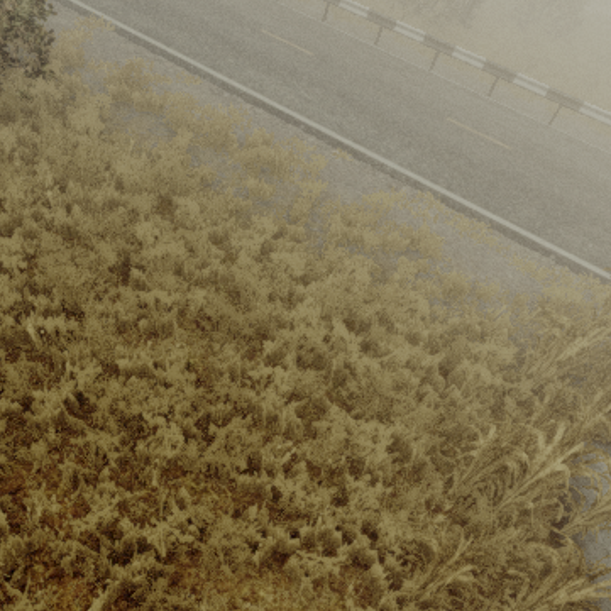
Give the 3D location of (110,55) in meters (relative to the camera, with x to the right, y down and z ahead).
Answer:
(-4.52, -5.62, 13.05)

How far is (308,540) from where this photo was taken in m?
5.28

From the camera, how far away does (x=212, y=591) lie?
14.9ft

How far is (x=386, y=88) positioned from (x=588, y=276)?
750 cm

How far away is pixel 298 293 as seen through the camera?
8.05 m

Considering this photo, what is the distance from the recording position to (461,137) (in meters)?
14.1

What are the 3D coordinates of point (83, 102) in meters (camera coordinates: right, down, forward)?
(-4.24, -3.76, 10.61)

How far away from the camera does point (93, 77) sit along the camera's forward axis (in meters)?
11.9

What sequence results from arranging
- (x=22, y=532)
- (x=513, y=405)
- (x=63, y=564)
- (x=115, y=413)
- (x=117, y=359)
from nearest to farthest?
(x=63, y=564) < (x=22, y=532) < (x=115, y=413) < (x=117, y=359) < (x=513, y=405)

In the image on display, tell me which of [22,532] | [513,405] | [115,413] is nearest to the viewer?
[22,532]

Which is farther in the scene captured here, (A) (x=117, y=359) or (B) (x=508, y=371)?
(B) (x=508, y=371)

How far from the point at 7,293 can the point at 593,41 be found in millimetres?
29691

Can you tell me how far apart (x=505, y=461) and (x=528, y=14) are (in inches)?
1074

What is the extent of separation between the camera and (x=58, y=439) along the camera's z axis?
5179 mm

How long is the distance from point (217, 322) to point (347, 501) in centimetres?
305

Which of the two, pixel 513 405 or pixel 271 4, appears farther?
pixel 271 4

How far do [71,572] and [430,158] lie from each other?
1113 centimetres

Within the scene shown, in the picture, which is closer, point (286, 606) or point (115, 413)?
point (286, 606)

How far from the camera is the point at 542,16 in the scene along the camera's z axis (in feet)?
94.9

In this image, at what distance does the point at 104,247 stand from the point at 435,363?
4.71 m

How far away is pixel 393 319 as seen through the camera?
807 cm

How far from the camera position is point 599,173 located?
14.8 m
